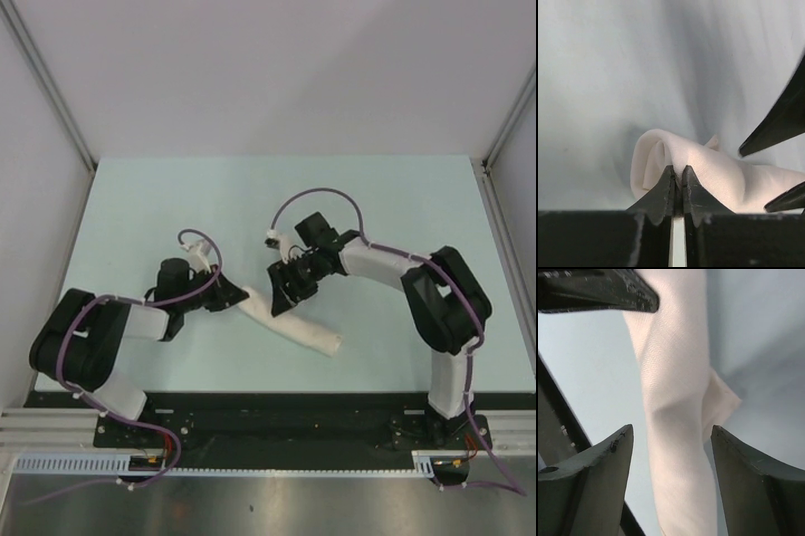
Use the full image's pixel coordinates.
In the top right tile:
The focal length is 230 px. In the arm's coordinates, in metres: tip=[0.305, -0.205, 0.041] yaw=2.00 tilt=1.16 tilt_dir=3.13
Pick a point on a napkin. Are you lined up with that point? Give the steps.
Napkin: at (727, 171)
Where the gripper would land if lowered vertically: (660, 170)
Gap right in the picture ≈ 0.060 m
Gap up in the picture ≈ -0.002 m
Picture right, in the arm's axes = (cos(yaw), sin(yaw)) = (cos(2.00), sin(2.00)) = (-0.416, 0.909)
Picture up, in the arm's axes = (-sin(yaw), cos(yaw)) = (-0.909, -0.416)
Move = gap right × picture right + gap up × picture up = 0.060 × (-0.416, 0.909) + (-0.002) × (-0.909, -0.416) = (-0.023, 0.055) m
New position = tip + move = (0.305, -0.205) + (-0.023, 0.055) = (0.282, -0.150) m
Distance to move = √((-0.023)² + 0.055²) = 0.060 m
Lined up (within 0.02 m)? 0.060 ≥ 0.02, so no
